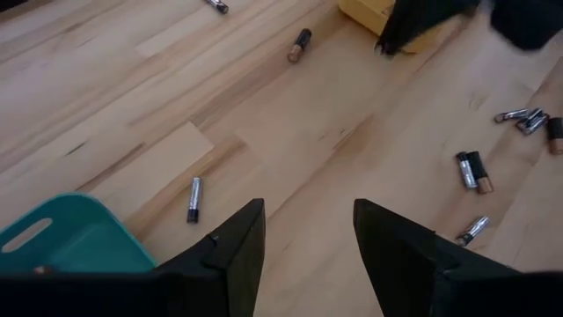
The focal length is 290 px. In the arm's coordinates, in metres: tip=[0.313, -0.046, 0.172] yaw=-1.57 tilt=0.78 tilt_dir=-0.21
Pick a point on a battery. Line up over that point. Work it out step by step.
Battery: at (194, 198)
Spot straight below the gripper: (257, 254)
Error right in the picture ≈ -0.062 m
Error up in the picture ≈ 0.049 m
Picture right, in the arm's axes = (cos(yaw), sin(yaw)) = (cos(-1.57), sin(-1.57)) = (0.001, -1.000)
Picture up, in the arm's axes = (-sin(yaw), cos(yaw)) = (1.000, 0.001)
Move = error right × picture right + error up × picture up = -0.062 × (0.001, -1.000) + 0.049 × (1.000, 0.001) = (0.049, 0.062) m
Goal = tip + move = (0.313, -0.046) + (0.049, 0.062) = (0.362, 0.016) m
Length of the move = √(0.049² + 0.062²) = 0.079 m
Already lined up (within 0.02 m)? 0.079 ≥ 0.02, so no
